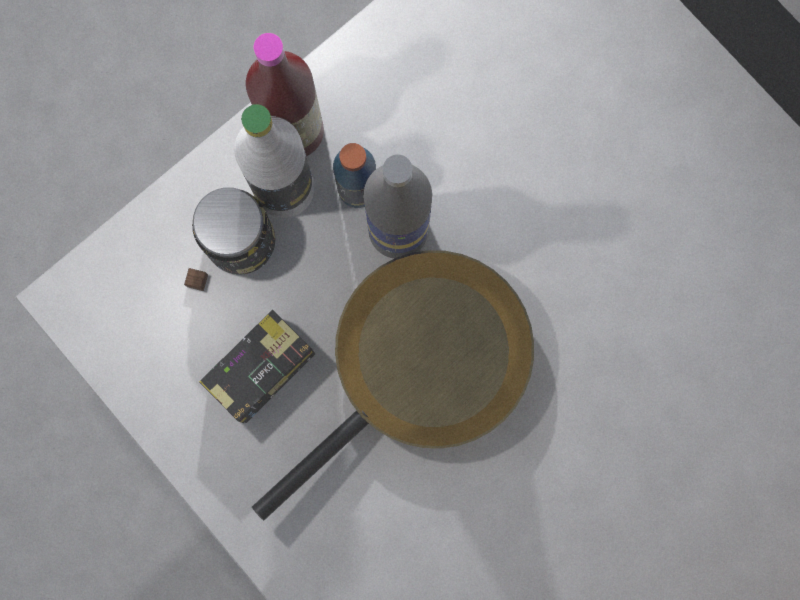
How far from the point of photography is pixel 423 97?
5.055 feet

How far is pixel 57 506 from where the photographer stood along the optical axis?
2.275 meters

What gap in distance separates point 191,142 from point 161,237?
0.901 metres

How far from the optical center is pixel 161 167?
7.777 feet

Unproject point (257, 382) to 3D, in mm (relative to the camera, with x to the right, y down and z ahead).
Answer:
(-168, 97, 1417)

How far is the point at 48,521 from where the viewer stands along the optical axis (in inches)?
89.42

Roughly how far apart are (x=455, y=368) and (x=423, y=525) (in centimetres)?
19.5

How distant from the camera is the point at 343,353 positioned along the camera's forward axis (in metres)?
1.459

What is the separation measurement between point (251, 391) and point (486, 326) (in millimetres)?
302

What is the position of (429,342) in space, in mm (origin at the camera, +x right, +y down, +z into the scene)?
(36, 53, 1491)

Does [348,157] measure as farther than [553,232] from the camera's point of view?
No

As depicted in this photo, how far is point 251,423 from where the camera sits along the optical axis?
4.858ft

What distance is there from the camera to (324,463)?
4.669 ft

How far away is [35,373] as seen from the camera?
231.2cm

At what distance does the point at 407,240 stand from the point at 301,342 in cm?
17.5
